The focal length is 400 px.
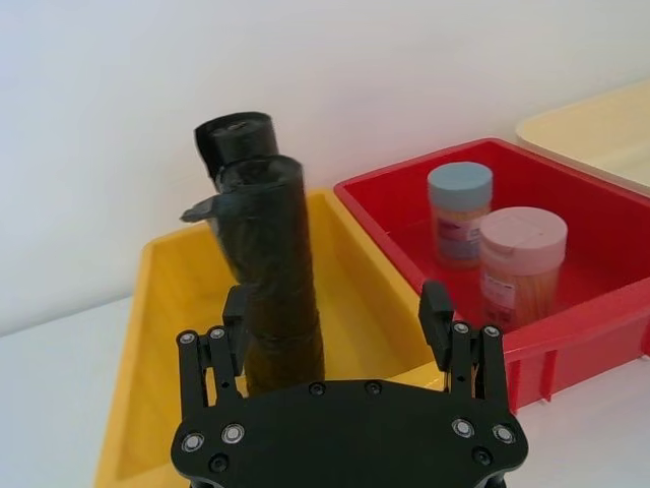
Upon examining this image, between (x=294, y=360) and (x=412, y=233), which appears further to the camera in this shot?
(x=412, y=233)

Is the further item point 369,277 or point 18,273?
point 18,273

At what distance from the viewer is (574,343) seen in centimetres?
19.0

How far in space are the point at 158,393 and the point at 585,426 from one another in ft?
0.82

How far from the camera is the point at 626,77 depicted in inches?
18.76

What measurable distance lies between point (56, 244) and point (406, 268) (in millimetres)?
324

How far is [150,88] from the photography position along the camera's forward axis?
325 millimetres

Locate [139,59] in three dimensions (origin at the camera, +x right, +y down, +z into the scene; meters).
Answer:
(-0.145, -0.146, 0.311)

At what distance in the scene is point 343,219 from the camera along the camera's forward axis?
0.33 m

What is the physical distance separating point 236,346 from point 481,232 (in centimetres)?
17.4

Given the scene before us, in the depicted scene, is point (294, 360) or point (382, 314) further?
point (382, 314)

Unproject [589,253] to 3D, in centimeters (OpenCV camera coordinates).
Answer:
(21.1, 0.6, 31.5)

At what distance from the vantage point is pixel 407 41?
373 mm

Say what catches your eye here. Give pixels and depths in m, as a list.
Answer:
- garbage bag (272, 275): 0.188 m

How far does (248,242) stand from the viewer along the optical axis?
0.583 ft

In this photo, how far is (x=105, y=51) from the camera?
30.0 cm

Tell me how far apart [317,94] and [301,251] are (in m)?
0.23

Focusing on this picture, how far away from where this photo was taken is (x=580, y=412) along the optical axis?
0.731 feet
